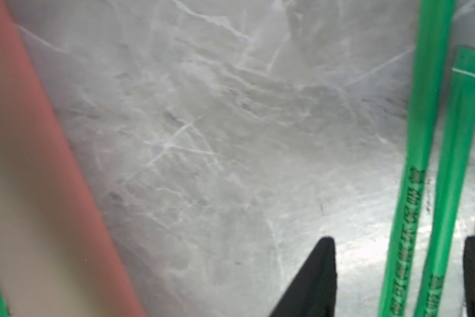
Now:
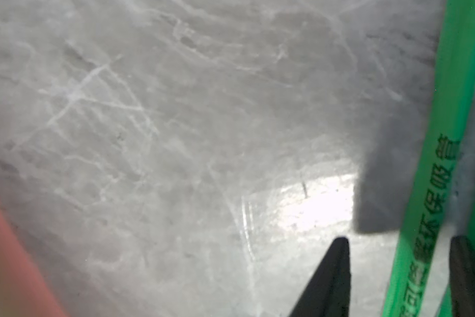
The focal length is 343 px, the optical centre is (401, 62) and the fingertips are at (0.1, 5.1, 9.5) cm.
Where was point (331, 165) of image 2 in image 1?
[340, 191]
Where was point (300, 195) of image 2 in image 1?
[318, 214]
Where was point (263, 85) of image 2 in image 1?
[294, 134]
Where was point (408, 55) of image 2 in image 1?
[389, 112]
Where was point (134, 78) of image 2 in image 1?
[208, 132]
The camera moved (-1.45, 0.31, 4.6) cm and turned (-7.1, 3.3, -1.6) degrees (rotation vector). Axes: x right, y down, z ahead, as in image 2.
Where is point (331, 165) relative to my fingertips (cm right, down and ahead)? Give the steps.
Match in image 1: (340, 191)
Lens distortion: small, but non-square pixels can throw off triangulation
Depth by eye ≈ 9.9 cm
Right of the camera ≈ -2.0 cm
Down from the camera ≈ 2.8 cm
Offset = (right, down, depth) - fingertips = (-2.0, 2.8, 9.9) - (0.1, 5.1, 9.5) = (-2.1, -2.3, 0.4) cm
Between the fingers? no
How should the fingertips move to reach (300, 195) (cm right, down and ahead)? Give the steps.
Match in image 1: (318, 214)
Lens distortion: small, but non-square pixels can throw off triangulation
Depth by eye ≈ 10.3 cm
Right of the camera ≈ -3.0 cm
Down from the camera ≈ 3.7 cm
Offset = (right, down, depth) - fingertips = (-3.0, 3.7, 10.3) - (0.1, 5.1, 9.5) = (-3.1, -1.4, 0.8) cm
Between the fingers? maybe
